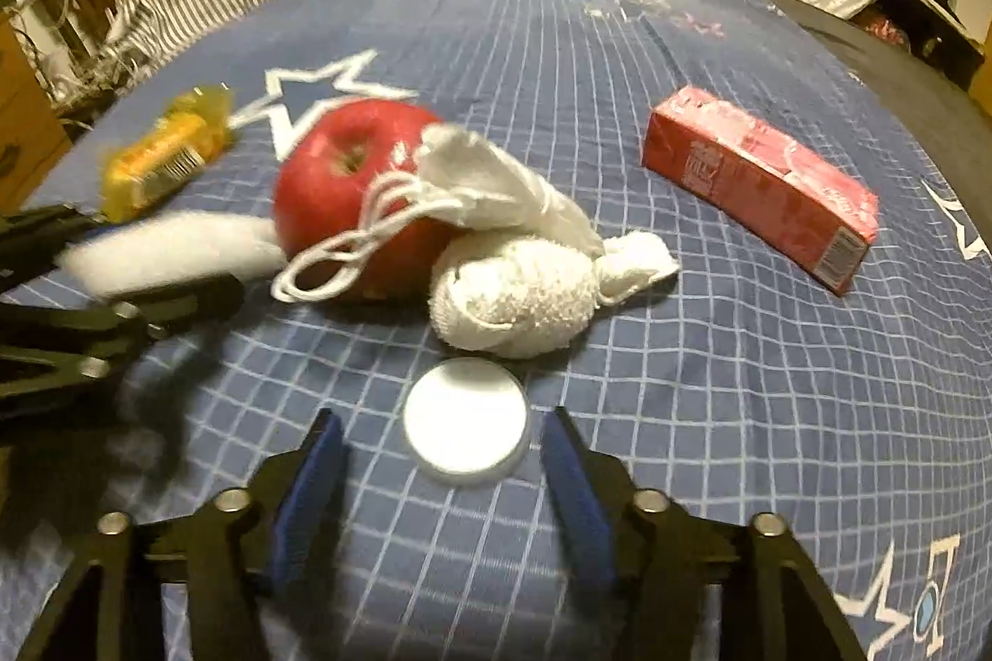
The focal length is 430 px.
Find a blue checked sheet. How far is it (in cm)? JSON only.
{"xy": [723, 424], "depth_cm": 11.5}
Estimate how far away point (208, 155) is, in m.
0.227
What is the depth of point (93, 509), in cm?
11.0
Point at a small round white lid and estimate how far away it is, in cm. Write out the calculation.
Pixel: (463, 421)
Edges: (433, 368), (503, 476)
Span in pixels = sqrt((503 - 433)^2 + (476 - 368)^2) = 129 px
Actual span: about 3.8 cm
Distance from the camera = focal length * actual span / span in pixels = 430 * 3.8 / 129 = 12.7 cm
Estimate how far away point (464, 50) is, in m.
0.282
